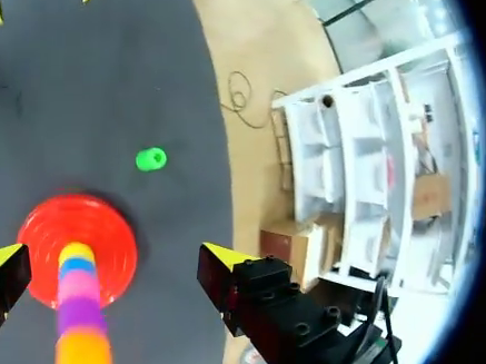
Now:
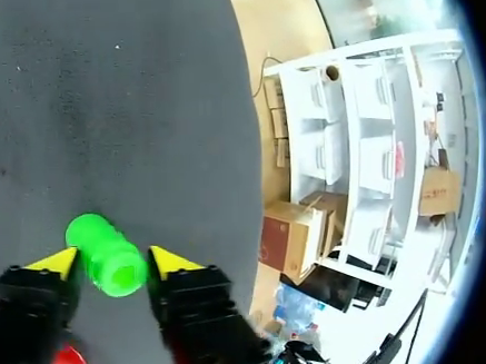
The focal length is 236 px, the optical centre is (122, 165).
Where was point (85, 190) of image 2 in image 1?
[148, 143]
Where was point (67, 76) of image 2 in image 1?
[143, 100]
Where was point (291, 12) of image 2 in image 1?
[300, 48]
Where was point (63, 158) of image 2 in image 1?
[141, 130]
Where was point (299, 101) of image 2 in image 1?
[301, 129]
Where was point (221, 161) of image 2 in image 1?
[204, 140]
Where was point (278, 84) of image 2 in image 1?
[283, 114]
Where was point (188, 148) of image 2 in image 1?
[189, 132]
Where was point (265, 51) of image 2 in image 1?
[273, 86]
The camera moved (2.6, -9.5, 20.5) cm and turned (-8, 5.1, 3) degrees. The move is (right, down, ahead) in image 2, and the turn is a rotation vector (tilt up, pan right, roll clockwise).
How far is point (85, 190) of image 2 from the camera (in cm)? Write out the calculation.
Match in image 1: (148, 143)
Lens distortion: small
Corrected for the turn = (148, 143) rotated by (8, -5.1, -3) degrees = (125, 109)
Disparity in y = 109 - 190 = -81 px
Pixels from centre = 109 - 165 = -56 px
Depth = (focal length × move down - pixels from centre × move ahead) / disparity = (236 × (-9.5) - (-56) × 20.5) / (-81) = (-2242 - (-1148)) / (-81) = -1094 / (-81) = 13.5 cm
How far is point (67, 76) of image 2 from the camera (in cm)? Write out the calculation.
Match in image 1: (143, 100)
Lens distortion: too large to triangulate
Depth ≈ 12.4 cm
